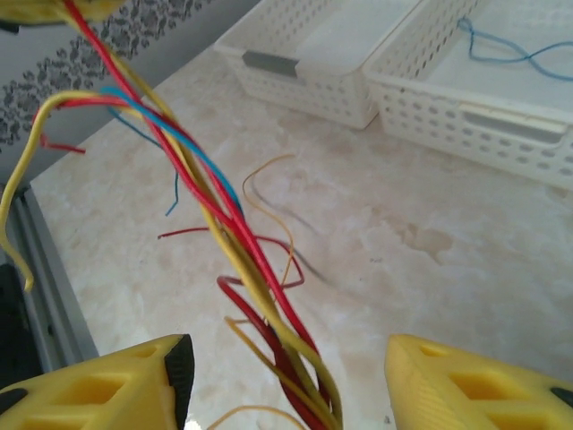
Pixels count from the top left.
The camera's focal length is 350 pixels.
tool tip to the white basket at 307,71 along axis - 29.6 cm
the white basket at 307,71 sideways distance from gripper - 2.1 cm to the right
